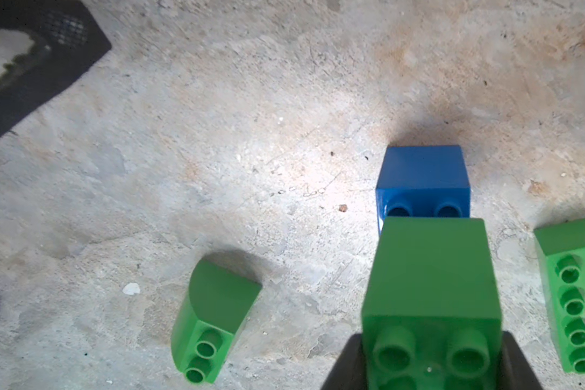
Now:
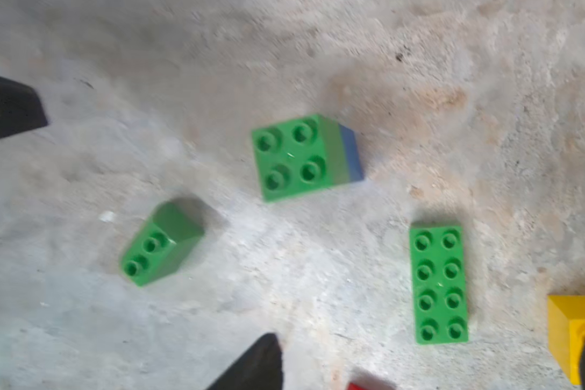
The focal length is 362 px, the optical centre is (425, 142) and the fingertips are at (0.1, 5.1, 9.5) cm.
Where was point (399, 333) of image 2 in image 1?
[530, 344]
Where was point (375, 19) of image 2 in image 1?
out of view
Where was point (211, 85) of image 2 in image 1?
[190, 94]
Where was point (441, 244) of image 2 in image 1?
out of view
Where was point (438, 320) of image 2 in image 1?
out of view
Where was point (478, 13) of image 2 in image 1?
out of view
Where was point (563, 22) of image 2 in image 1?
out of view
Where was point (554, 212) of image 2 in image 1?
out of view
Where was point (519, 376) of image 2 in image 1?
out of view
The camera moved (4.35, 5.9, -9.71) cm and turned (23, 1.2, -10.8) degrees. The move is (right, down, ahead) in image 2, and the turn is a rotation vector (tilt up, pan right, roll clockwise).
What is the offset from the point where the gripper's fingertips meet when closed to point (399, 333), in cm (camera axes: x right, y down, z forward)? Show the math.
Same point in image 1: (530, 344)
Lens distortion: small
Without the rotation = (530, 344) rotated by (-23, -1.2, 10.8) degrees = (491, 632)
Parallax in y = 632 - 333 = 299 px
Pixels from centre = 632 - 142 = 490 px
Depth = (focal length × move down - pixels from centre × move ahead) / parallax = (362 × 5.9 - 490 × (-9.71)) / 299 = (2135.8 - (-4757.9)) / 299 = 6893.7 / 299 = 23.1 cm
Right of the camera ≈ -1.6 cm
Down from the camera ≈ 11.3 cm
Offset = (right, down, depth) - fingertips = (-1.6, 11.3, 23.1) - (0.1, 5.1, 9.5) = (-1.7, 6.2, 13.6) cm
Would closing now pinch that exact spot? no
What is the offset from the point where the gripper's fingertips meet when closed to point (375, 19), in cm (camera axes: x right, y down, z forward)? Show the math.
Same point in image 1: out of view, so can't triangulate
Depth ≈ 24.5 cm
Right of the camera ≈ -3.4 cm
Down from the camera ≈ -7.8 cm
Offset = (right, down, depth) - fingertips = (-3.4, -7.8, 24.5) - (0.1, 5.1, 9.5) = (-3.5, -12.9, 15.0) cm
Would closing now pinch that exact spot? no
